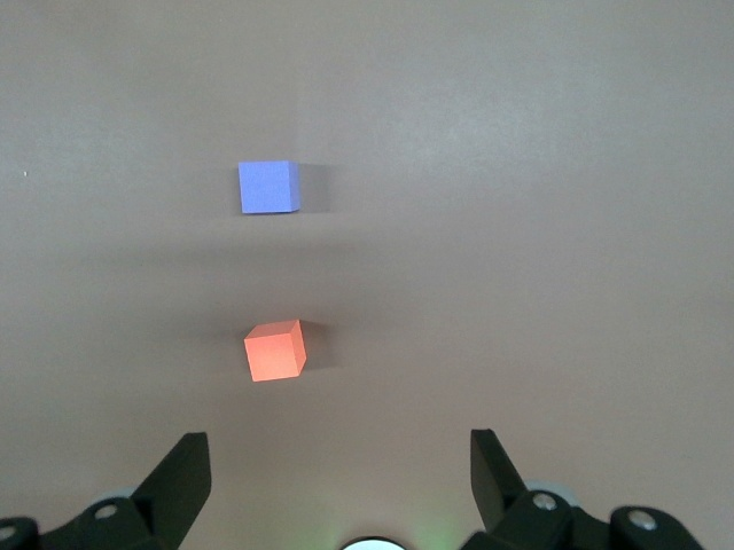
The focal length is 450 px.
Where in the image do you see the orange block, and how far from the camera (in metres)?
(275, 350), 0.571 metres

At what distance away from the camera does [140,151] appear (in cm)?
57.9

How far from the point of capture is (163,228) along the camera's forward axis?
60.0 cm

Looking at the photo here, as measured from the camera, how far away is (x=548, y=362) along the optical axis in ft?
2.045

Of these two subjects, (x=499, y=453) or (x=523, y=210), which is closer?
(x=499, y=453)

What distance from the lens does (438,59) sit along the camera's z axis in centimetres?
54.3

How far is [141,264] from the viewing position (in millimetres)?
611

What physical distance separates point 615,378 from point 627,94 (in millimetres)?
381

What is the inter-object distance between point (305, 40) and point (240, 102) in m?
0.112

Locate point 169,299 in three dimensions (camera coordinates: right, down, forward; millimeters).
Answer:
(-282, 32, 622)

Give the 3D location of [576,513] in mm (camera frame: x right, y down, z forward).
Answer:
(49, 56, 104)

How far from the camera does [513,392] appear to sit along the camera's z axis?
0.635 m

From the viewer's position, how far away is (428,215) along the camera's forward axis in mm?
586

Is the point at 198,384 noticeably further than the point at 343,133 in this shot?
Yes

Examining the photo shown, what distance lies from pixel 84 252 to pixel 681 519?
3.154ft

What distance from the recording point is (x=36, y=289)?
62.3 cm

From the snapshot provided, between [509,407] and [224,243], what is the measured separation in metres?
0.465

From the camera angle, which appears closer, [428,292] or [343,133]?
[343,133]
